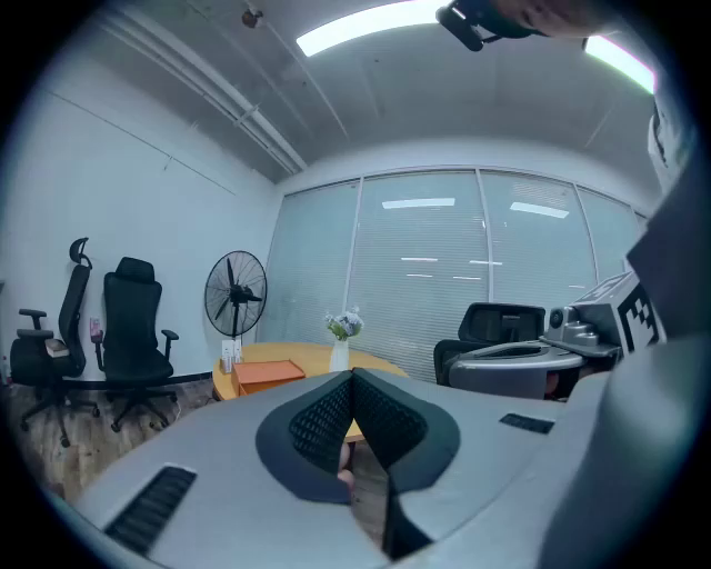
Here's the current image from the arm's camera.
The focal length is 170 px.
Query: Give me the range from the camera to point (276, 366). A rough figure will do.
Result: 59 cm.
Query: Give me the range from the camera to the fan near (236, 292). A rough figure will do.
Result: 135 cm.
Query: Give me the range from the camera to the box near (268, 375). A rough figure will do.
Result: 51 cm.
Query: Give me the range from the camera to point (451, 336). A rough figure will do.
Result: 107 cm.
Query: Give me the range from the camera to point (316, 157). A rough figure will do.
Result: 195 cm.
